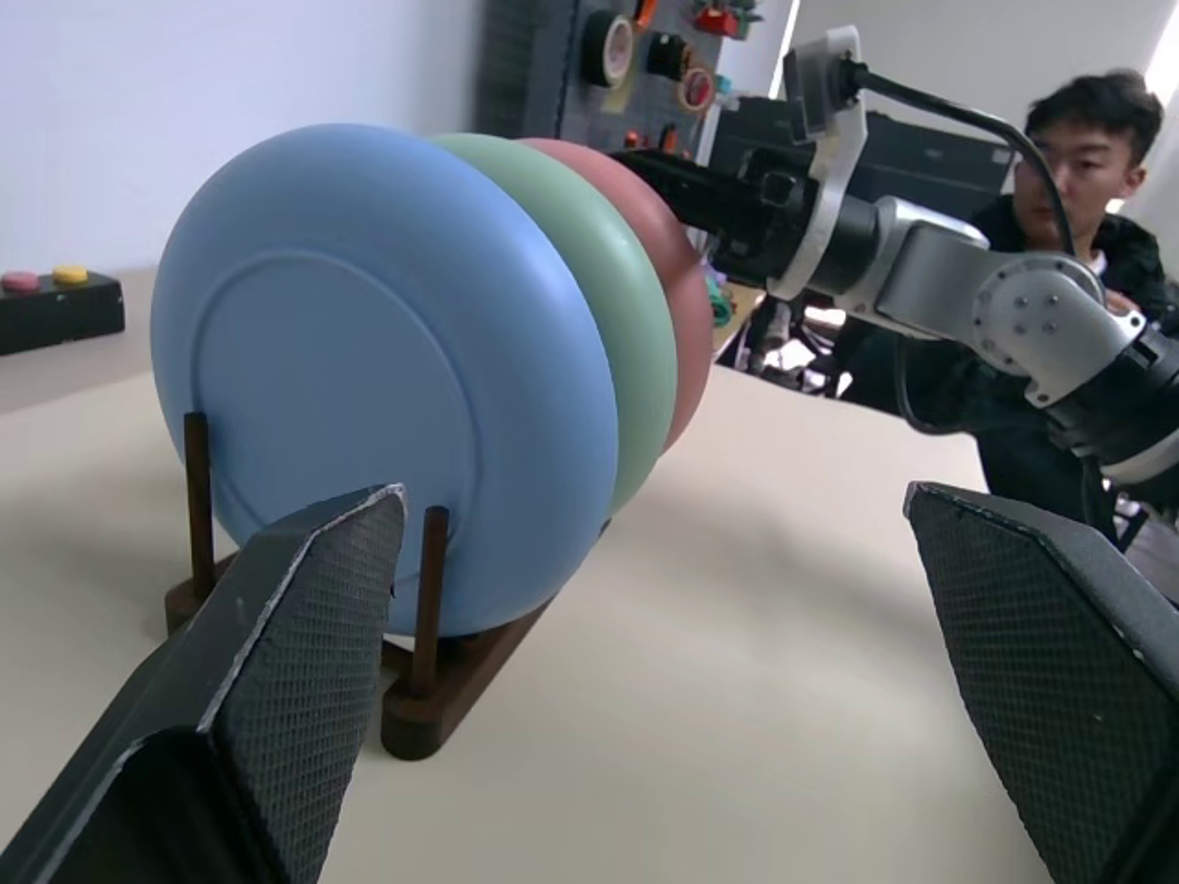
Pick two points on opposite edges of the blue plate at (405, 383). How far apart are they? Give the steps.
True size ≈ 15.8 cm
Endpoints: (168, 246), (608, 500)
Apparent size = √((608 − 168)² + (500 − 246)²) = 508 px
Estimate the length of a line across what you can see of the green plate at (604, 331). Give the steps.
True size ≈ 12.9 cm
Endpoints: (514, 143), (661, 450)
Apparent size = √((661 − 514)² + (450 − 143)²) = 340 px
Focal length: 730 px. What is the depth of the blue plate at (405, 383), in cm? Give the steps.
Distance from the camera = focal length × true size / apparent size = 730 × 15.8 / 508 = 22.7 cm
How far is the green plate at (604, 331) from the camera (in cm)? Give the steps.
Distance from the camera = focal length × true size / apparent size = 730 × 12.9 / 340 = 27.7 cm
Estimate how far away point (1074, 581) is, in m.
0.069
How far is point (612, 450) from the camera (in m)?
0.228
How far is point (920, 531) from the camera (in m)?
0.102
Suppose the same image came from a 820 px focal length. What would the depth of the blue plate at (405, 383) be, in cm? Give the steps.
Distance from the camera = focal length × true size / apparent size = 820 × 15.8 / 508 = 25.5 cm
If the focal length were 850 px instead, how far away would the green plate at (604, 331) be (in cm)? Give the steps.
Distance from the camera = focal length × true size / apparent size = 850 × 12.9 / 340 = 32.2 cm
